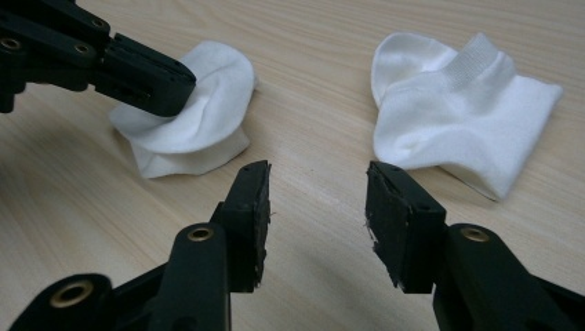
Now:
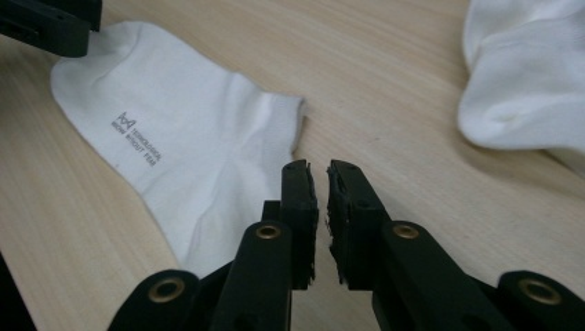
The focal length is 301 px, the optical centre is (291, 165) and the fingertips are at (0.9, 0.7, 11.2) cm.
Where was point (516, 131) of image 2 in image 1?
[418, 154]
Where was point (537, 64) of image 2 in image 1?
[425, 103]
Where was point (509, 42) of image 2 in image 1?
[404, 88]
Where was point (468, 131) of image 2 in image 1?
[382, 157]
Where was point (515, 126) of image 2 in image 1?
[417, 150]
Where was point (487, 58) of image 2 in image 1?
[389, 100]
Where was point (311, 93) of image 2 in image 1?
[254, 136]
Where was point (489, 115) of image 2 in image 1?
[398, 144]
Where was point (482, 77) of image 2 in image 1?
[386, 114]
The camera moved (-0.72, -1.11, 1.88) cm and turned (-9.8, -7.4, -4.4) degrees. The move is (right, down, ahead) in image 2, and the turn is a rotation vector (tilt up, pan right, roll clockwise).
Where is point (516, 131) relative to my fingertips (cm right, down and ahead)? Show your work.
Match in image 1: (418, 154)
Lens distortion: small
With the camera's turn undone = (418, 154) rotated by (9.8, 7.4, 4.4) degrees = (472, 111)
Shift in x = 472 − 516 = -44 px
Pixels from centre = 472 − 291 = 181 px
Depth = (focal length × move right − pixels from centre × move ahead) / shift = (301 × (-0.72) − 181 × 1.88) / (-44) = (-216.72 − 340.28) / (-44) = -557 / (-44) = 12.7 cm
Right of the camera = (x − centre x) × depth / focal length = (516 − 291) × 12.7 / 301 = 9.5 cm
Down from the camera = (y − centre y) × depth / focal length = (131 − 165) × 12.7 / 301 = -1.4 cm
Offset = (right, down, depth) − fingertips = (9.5, -1.4, 12.7) − (0.9, 0.7, 11.2) = (8.6, -2.1, 1.5) cm
If I closed now, would that point be between the fingertips? no
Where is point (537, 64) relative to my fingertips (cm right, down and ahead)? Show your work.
Match in image 1: (425, 103)
Lens distortion: small
With the camera's turn undone = (425, 103) rotated by (9.8, 7.4, 4.4) degrees = (491, 54)
Shift in x = 491 − 537 = -46 px
Pixels from centre = 491 − 291 = 200 px
Depth = (focal length × move right − pixels from centre × move ahead) / shift = (301 × (-0.72) − 200 × 1.88) / (-46) = (-216.72 − 376) / (-46) = -592.72 / (-46) = 12.9 cm
Right of the camera = (x − centre x) × depth / focal length = (537 − 291) × 12.9 / 301 = 10.5 cm
Down from the camera = (y − centre y) × depth / focal length = (64 − 165) × 12.9 / 301 = -4.3 cm
Offset = (right, down, depth) − fingertips = (10.5, -4.3, 12.9) − (0.9, 0.7, 11.2) = (9.6, -5.0, 1.7) cm
If I closed now, would that point be between the fingertips? no
